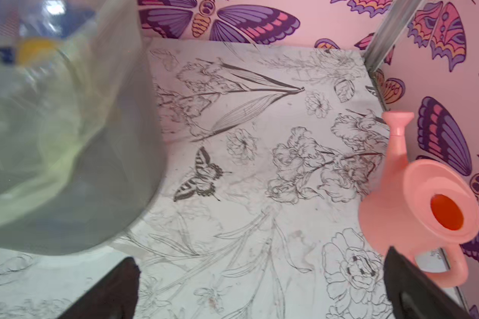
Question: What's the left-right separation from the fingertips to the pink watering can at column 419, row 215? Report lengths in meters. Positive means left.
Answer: -0.177

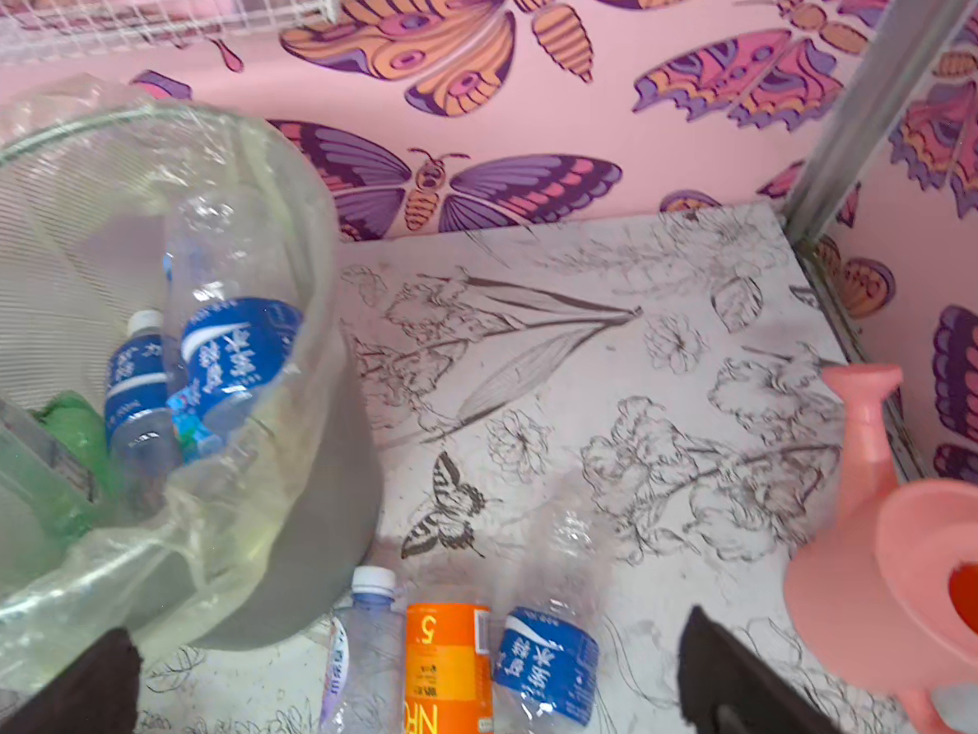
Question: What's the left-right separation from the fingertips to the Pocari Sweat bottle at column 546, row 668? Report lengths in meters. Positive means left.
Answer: -0.084

